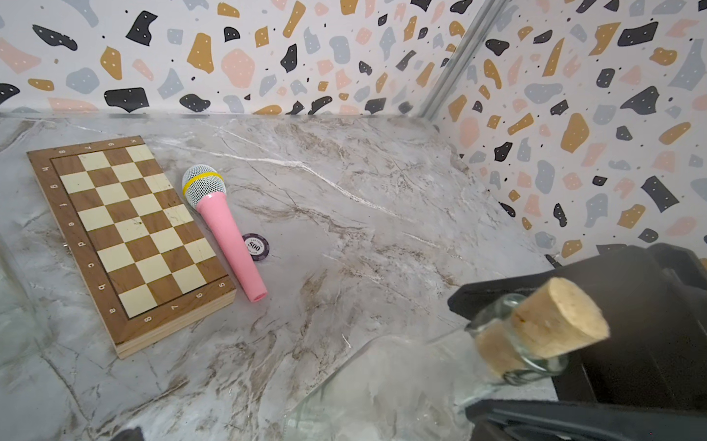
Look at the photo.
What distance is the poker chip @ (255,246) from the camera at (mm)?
402mm
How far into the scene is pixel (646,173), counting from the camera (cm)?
61cm
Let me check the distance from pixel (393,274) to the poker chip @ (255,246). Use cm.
20cm
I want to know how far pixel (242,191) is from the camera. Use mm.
455mm
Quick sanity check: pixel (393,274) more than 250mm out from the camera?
Yes
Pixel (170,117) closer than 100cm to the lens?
Yes
